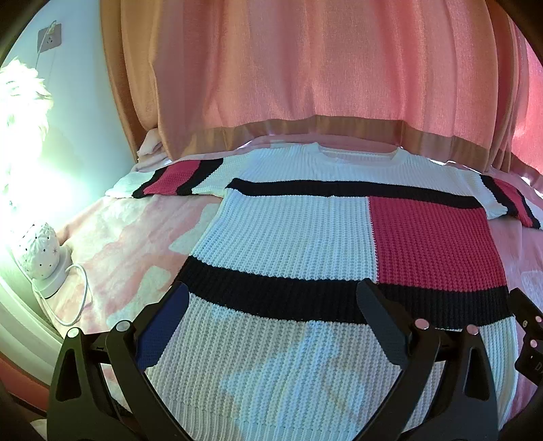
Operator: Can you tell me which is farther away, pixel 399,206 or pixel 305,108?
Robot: pixel 305,108
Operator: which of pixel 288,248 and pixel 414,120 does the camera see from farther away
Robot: pixel 414,120
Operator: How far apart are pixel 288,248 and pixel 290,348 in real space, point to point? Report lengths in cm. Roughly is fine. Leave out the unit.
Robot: 12
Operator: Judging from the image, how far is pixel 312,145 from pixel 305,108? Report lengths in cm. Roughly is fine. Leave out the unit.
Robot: 9
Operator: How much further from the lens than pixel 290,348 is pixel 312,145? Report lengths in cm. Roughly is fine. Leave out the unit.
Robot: 31
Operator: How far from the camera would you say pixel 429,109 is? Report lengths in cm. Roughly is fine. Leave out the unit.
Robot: 31
